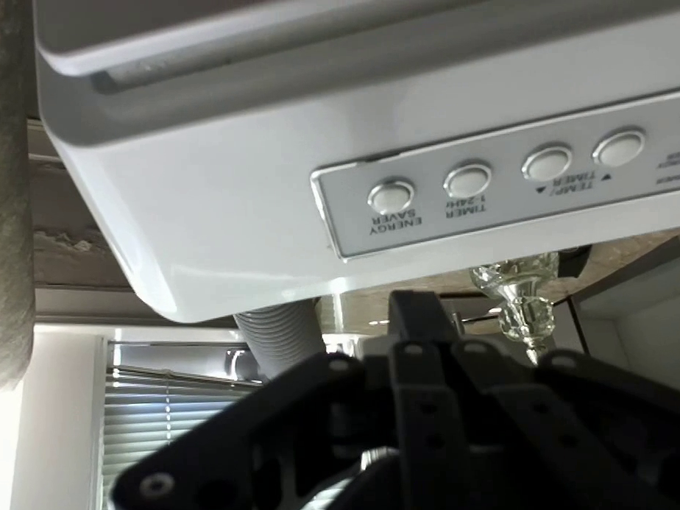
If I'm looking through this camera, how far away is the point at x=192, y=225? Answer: 18 centimeters
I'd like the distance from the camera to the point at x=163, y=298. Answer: 22 centimeters
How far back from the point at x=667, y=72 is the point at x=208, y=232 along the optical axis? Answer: 3 centimeters
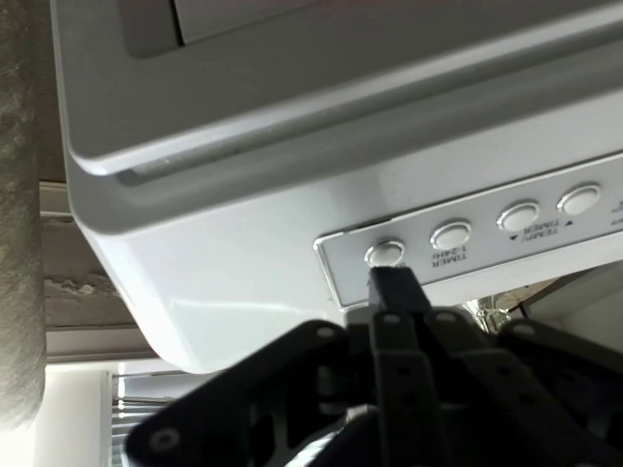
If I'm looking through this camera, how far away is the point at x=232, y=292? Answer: 18 centimeters
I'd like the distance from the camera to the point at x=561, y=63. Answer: 15 centimeters
